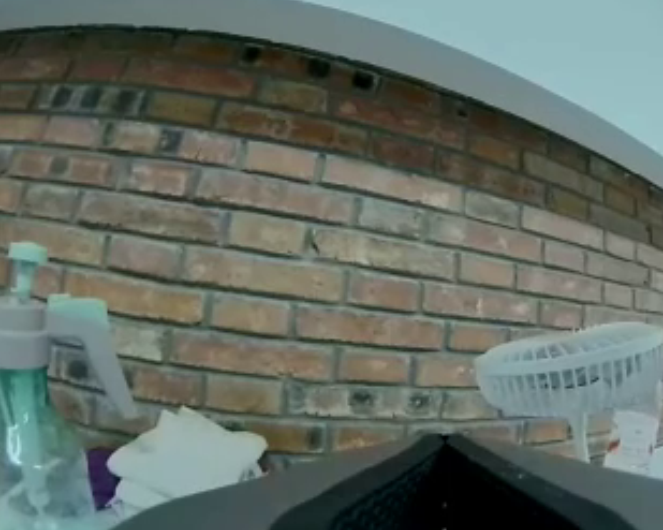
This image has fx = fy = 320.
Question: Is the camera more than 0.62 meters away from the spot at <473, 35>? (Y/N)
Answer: N

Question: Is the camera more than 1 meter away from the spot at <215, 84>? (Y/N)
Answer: N

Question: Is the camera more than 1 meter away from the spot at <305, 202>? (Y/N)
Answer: N

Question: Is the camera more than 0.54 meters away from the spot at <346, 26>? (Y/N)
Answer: N

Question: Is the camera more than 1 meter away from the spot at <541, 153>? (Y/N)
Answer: N

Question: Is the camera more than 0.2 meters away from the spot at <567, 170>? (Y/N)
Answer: Y

